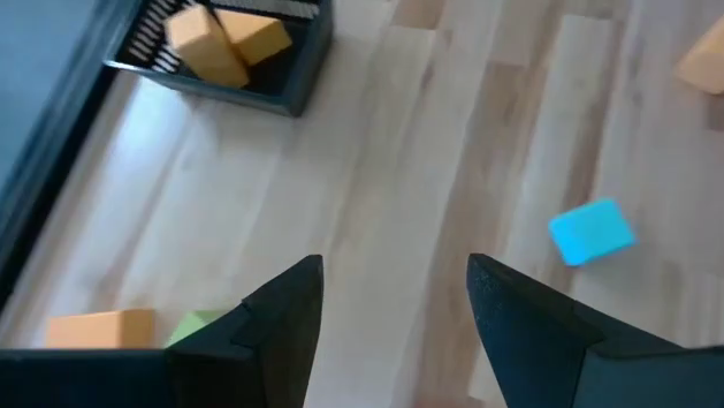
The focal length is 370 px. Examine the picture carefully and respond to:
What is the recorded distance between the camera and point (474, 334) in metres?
0.235

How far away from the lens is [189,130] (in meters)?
0.315

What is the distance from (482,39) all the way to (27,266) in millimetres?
411

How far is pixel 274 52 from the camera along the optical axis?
30.9 cm

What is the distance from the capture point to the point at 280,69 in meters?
0.308

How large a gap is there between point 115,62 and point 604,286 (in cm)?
37.6

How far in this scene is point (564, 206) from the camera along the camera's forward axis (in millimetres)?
242

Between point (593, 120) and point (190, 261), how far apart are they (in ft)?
1.015

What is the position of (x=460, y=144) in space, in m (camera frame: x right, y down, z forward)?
(0.071, -0.042, 0.266)

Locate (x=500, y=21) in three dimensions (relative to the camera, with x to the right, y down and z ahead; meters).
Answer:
(0.106, -0.140, 0.284)

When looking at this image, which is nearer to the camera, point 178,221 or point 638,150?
point 638,150

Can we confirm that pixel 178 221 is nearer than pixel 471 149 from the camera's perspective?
No

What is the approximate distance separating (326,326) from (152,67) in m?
0.254

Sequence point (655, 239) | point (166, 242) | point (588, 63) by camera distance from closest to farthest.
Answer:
1. point (655, 239)
2. point (588, 63)
3. point (166, 242)

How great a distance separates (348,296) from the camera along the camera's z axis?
0.843 ft

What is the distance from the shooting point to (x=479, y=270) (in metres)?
0.096

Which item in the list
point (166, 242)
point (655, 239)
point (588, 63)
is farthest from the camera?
point (166, 242)

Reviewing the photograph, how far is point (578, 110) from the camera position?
0.256 m

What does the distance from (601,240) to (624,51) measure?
146 millimetres

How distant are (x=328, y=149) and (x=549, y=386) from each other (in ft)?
0.785

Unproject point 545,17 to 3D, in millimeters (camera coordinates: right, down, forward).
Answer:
(137, -139, 277)

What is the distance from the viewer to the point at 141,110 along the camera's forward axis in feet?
1.084

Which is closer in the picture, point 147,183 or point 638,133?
point 638,133
